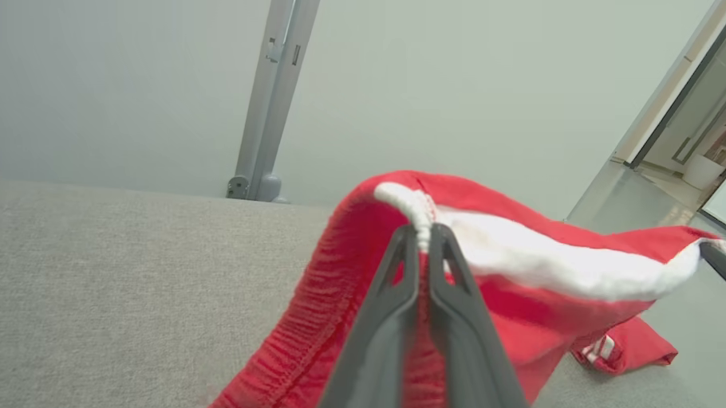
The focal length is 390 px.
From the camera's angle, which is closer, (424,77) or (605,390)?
(605,390)

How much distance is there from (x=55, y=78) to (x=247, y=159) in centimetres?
30.0

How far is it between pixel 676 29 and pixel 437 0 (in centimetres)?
73.1

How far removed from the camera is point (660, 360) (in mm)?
479

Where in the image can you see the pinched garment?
(518, 249)

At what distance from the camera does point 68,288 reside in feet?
1.007

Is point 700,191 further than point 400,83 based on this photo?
Yes

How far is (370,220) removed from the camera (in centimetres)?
11.2

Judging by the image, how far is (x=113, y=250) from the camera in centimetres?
35.4

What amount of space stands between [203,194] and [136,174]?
113mm

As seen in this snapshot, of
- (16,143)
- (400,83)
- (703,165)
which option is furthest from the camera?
(703,165)

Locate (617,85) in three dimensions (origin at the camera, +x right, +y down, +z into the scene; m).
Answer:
(0.689, -0.325, 0.980)

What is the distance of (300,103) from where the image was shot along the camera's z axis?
755 millimetres

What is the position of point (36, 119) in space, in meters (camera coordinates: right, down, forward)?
(-0.490, -0.127, 0.626)

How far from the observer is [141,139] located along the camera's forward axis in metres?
0.693

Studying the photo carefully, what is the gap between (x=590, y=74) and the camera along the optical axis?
36.59 inches

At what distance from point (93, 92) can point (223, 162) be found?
0.721ft

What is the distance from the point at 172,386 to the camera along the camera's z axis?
26.8 cm
